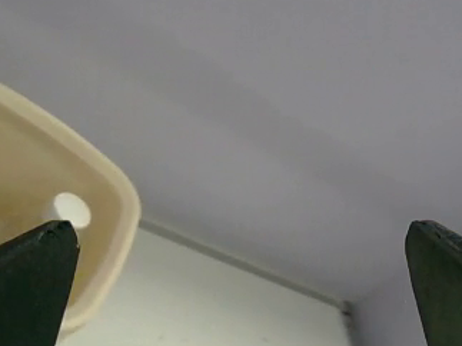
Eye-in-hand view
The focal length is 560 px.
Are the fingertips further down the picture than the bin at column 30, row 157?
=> yes
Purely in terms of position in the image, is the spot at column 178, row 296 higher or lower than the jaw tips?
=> lower
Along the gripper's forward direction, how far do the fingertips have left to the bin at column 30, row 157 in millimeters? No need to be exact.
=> approximately 254mm
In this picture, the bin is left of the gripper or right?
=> left
